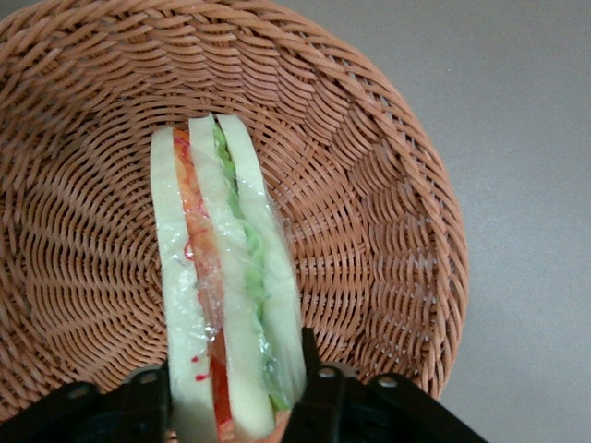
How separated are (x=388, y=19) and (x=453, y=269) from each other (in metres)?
0.150

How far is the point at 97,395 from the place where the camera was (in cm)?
10.4

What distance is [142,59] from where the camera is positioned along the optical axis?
7.20 inches

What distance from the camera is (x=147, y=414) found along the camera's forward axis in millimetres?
92

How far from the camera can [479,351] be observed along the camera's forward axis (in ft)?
0.798

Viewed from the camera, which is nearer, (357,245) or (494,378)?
(357,245)

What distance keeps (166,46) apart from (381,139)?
11.6 centimetres

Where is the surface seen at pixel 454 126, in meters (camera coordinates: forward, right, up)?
(0.220, 0.097, 0.061)

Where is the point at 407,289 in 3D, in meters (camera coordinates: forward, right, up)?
(0.196, 0.060, -0.035)

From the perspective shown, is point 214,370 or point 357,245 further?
point 357,245

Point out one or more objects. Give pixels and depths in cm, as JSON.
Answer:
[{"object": "sandwich", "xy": [222, 277], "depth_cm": 13.5}, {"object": "round reddish-brown wicker basket", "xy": [369, 184], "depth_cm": 19.8}]

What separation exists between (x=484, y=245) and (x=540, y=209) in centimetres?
4.2

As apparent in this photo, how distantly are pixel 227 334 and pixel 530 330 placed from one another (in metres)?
0.217

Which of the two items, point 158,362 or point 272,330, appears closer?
point 272,330

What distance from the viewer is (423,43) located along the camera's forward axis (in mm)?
213

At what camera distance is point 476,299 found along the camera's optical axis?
0.237 metres

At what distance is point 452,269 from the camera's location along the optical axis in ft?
0.578

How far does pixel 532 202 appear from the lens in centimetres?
22.8
